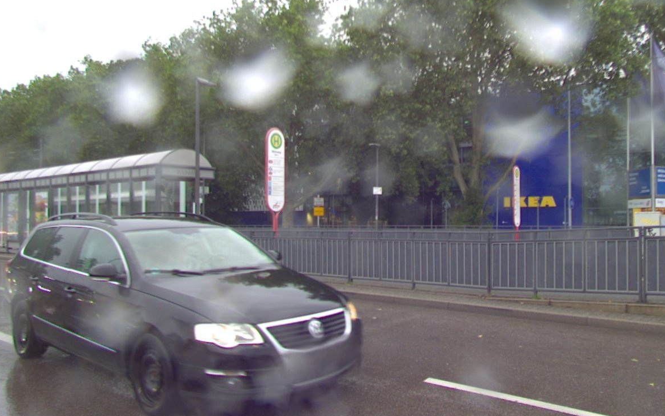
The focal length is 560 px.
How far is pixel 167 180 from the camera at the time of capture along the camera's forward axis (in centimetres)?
1799

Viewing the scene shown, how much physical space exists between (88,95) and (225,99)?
20.5m

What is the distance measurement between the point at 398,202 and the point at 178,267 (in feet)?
179

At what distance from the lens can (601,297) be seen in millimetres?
7567

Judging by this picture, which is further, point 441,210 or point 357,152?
point 441,210

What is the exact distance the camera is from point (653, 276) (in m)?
6.89

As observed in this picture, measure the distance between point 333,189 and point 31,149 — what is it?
3327 centimetres

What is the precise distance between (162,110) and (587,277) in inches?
1646

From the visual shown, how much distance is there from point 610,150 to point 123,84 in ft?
121

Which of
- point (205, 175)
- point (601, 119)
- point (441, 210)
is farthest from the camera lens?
point (441, 210)

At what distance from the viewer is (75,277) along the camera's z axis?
16.2 feet

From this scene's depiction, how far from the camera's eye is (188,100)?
131 ft

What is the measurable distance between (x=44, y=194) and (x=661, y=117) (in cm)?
3316

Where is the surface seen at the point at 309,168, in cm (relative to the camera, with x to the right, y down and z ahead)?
(-173, -292, 4331)

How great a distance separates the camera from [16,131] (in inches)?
2560

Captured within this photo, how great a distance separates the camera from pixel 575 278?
7.58 m

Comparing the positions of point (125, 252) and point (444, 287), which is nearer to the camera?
point (125, 252)

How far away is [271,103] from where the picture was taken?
3980cm

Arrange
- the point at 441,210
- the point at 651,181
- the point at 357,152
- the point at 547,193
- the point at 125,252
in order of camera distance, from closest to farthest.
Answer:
the point at 125,252 < the point at 651,181 < the point at 357,152 < the point at 547,193 < the point at 441,210

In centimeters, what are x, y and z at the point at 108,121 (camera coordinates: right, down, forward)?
(-2087, -788, 5359)

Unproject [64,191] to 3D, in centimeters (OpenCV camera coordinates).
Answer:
(-1058, -63, 2280)

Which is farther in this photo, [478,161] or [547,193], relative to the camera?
[547,193]

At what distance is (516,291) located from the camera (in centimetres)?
824
